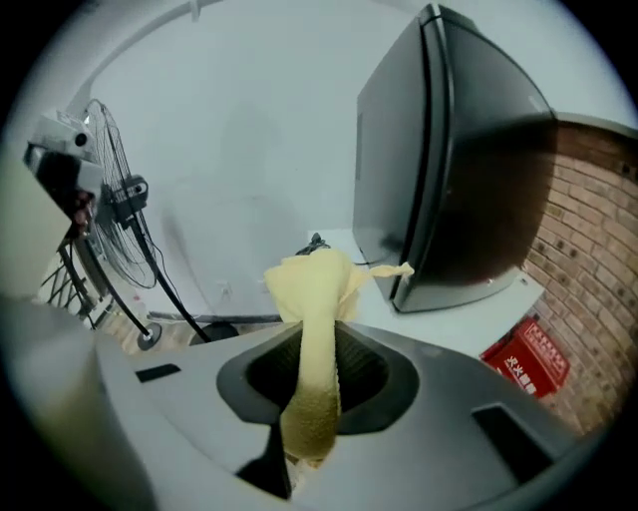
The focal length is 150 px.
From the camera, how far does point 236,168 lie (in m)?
0.578

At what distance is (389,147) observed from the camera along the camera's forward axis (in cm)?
21.8

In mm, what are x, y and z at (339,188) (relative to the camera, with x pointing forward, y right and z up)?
(680, 85, 301)

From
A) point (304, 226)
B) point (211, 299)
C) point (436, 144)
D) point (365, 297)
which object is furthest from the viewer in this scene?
point (211, 299)

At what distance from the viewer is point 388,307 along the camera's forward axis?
0.280 m

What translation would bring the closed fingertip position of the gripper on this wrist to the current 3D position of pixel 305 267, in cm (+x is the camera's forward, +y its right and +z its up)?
(1.8, -0.6, 3.9)

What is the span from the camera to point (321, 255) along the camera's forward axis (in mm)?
128

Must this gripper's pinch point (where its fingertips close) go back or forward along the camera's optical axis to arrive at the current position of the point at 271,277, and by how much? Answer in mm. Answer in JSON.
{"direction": "forward", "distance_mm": 28}

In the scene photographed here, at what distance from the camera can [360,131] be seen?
1.163 ft

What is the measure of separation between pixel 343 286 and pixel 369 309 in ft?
0.662

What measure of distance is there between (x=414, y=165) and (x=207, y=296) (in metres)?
1.221

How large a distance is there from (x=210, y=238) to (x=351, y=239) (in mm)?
717

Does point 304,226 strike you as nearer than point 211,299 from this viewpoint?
Yes

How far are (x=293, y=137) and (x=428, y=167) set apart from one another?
62.5 centimetres

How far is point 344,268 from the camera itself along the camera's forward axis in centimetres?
12.5

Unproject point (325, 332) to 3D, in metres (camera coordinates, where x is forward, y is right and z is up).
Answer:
(0.097, 0.003, -0.057)

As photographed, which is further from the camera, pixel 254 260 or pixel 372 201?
pixel 254 260

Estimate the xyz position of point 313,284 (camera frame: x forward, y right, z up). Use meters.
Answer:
(0.114, -0.006, -0.026)

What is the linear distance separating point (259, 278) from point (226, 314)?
0.462 meters

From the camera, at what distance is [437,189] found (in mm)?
137

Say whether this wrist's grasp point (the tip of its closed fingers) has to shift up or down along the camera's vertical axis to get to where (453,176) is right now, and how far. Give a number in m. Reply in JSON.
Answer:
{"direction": "up", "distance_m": 0.134}

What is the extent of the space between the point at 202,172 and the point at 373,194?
755 mm

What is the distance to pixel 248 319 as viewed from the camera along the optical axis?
3.343ft

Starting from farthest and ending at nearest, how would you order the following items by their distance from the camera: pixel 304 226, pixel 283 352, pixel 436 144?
pixel 304 226 > pixel 436 144 > pixel 283 352

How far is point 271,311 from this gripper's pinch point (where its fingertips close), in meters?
1.019

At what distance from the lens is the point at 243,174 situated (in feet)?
1.953

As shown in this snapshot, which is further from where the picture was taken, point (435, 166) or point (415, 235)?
point (415, 235)
